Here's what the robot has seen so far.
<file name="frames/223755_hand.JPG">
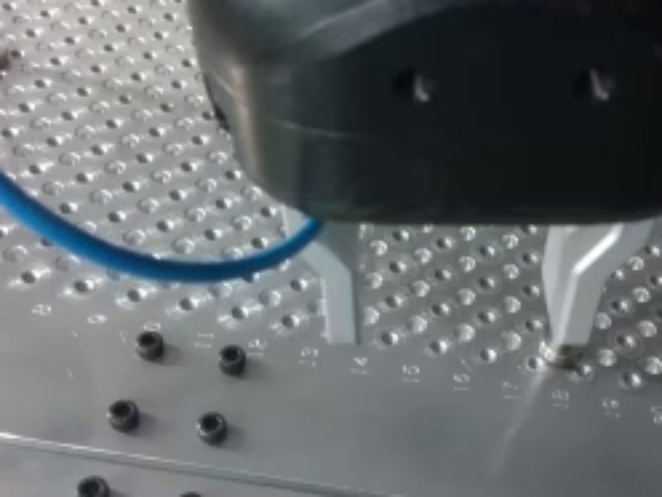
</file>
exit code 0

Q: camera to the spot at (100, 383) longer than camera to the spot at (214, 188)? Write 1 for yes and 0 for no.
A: 0
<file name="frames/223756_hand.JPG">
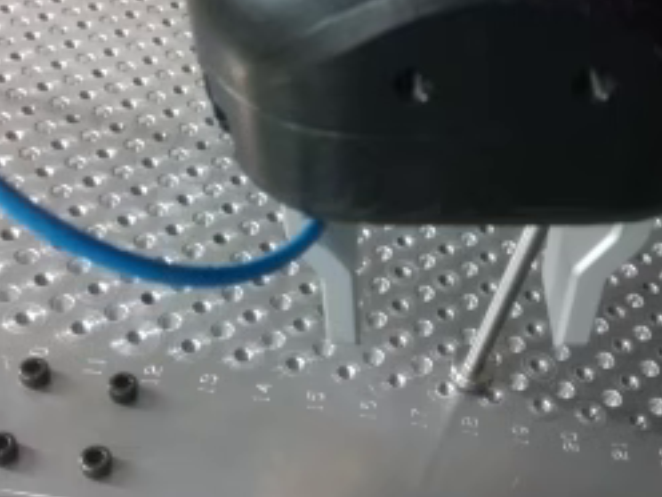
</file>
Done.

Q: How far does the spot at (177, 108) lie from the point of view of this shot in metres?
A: 0.416 metres
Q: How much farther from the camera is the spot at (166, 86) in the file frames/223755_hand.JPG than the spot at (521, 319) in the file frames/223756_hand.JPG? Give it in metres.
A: 0.072 metres
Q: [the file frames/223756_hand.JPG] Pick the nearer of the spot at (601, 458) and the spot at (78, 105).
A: the spot at (601, 458)
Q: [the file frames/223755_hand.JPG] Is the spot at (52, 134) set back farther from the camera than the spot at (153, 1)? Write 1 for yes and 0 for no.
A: 0
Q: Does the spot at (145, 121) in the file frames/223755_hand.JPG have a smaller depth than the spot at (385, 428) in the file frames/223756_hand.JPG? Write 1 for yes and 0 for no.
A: 0
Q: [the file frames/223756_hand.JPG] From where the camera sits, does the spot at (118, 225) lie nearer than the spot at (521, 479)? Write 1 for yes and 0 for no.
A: 0
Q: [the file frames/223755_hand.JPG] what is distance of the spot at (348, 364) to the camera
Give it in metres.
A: 0.312 metres
